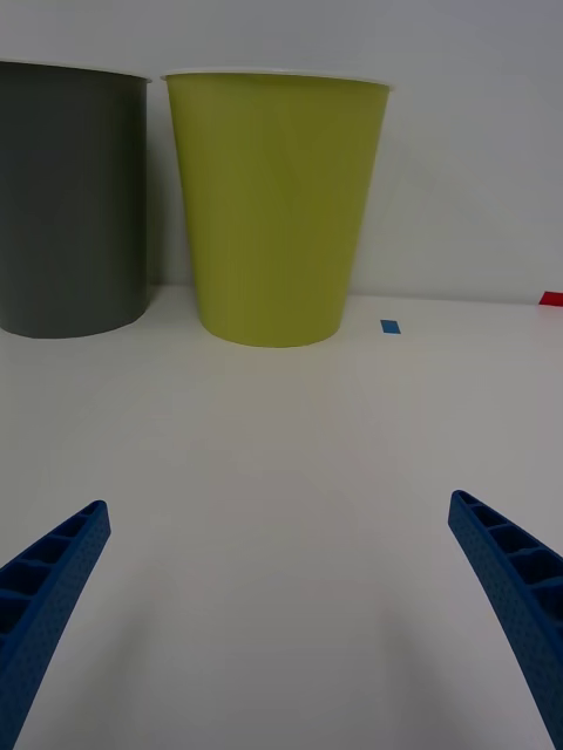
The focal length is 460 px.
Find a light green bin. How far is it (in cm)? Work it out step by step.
Pixel: (275, 193)
Edge pixels: (276, 73), (276, 346)
Apparent size = 346 − 73 = 273 px
Actual size ≈ 22.7 cm
Distance = focal length × actual size ÷ apparent size = 460 × 22.7 ÷ 273 = 38.2 cm
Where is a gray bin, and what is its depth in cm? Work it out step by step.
Pixel: (73, 165)
Edge pixels: (73, 68), (73, 335)
Apparent size = 335 − 68 = 267 px
Actual size ≈ 22.6 cm
Distance = focal length × actual size ÷ apparent size = 460 × 22.6 ÷ 267 = 38.9 cm
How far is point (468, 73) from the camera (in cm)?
47.8
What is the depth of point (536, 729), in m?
0.175
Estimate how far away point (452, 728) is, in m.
0.173
